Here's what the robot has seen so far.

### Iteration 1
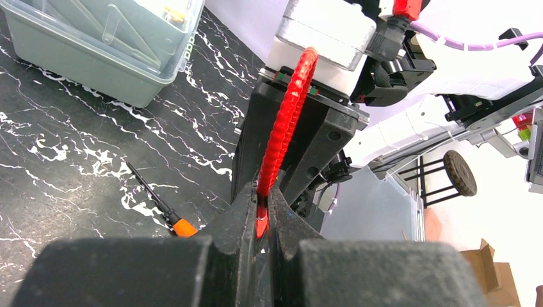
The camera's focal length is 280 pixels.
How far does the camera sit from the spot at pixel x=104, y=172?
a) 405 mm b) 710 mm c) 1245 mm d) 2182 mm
a

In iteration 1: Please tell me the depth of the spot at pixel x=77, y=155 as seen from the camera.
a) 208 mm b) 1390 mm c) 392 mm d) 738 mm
c


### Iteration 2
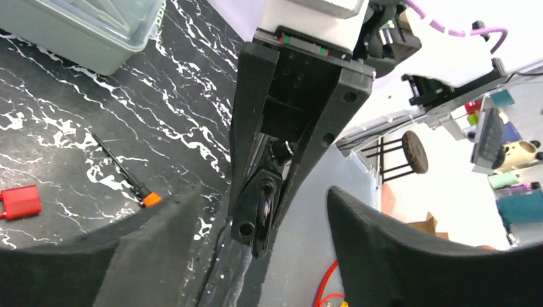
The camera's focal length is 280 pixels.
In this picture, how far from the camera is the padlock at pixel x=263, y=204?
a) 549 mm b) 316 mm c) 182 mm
c

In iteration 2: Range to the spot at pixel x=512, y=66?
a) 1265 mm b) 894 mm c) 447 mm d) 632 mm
d


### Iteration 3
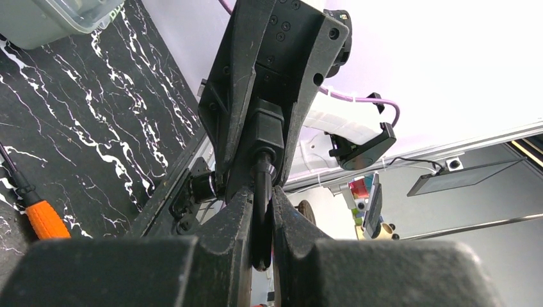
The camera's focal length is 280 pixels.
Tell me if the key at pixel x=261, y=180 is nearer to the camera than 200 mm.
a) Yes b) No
a

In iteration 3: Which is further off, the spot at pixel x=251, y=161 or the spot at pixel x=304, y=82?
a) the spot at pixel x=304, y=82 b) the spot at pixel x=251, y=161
a

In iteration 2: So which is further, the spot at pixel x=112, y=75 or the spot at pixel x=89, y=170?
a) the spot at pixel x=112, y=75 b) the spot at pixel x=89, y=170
a

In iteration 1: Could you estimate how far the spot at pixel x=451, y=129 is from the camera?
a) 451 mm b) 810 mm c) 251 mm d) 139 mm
a

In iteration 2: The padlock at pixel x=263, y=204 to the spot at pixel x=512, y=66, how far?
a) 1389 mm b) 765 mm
b

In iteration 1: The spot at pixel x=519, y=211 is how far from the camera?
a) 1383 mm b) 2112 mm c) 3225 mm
b

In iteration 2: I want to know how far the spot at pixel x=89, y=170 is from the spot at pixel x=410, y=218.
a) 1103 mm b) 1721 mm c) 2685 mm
c

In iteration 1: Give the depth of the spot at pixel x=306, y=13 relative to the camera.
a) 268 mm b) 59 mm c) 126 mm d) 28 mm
c

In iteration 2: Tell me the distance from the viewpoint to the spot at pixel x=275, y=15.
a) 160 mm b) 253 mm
a

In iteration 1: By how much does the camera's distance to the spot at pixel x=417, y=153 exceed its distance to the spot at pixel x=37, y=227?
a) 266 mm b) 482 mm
b

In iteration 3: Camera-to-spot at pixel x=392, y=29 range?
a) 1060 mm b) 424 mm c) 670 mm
c

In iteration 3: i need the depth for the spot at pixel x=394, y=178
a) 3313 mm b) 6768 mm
a

